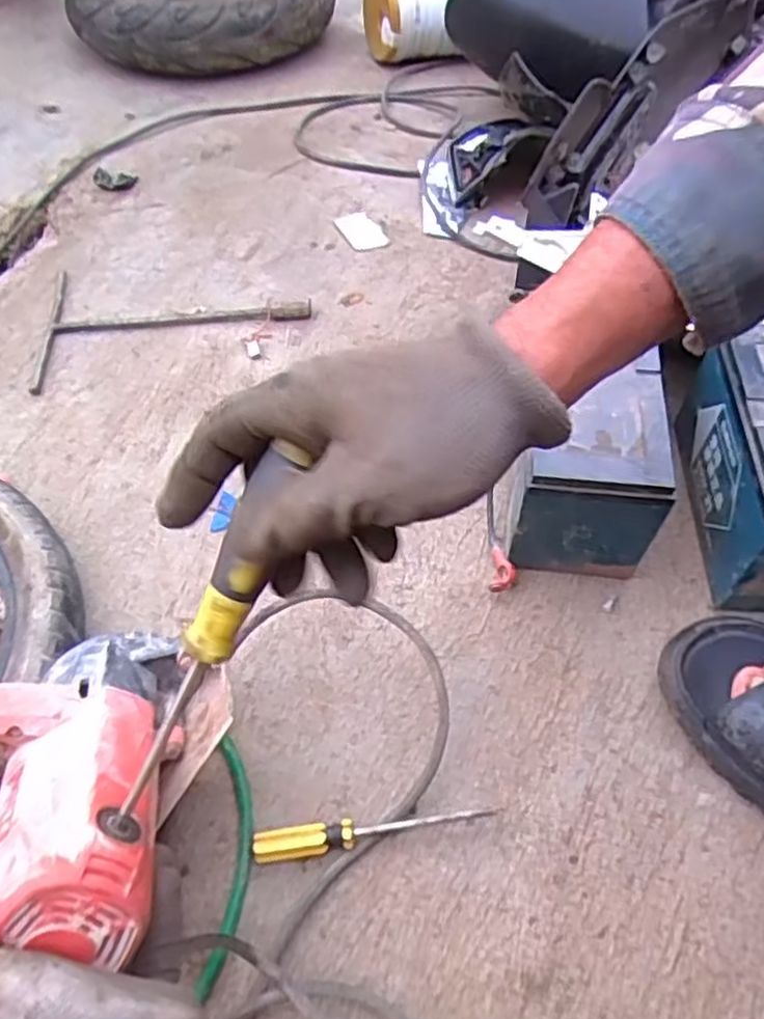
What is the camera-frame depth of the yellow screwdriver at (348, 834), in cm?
49.2
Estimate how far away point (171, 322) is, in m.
0.783
